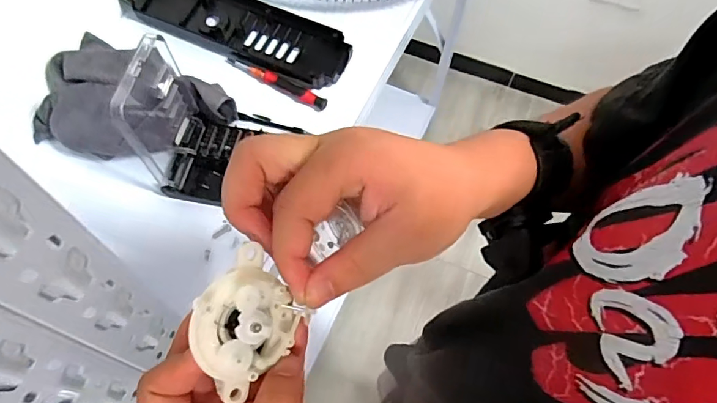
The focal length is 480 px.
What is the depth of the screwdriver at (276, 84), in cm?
66.1
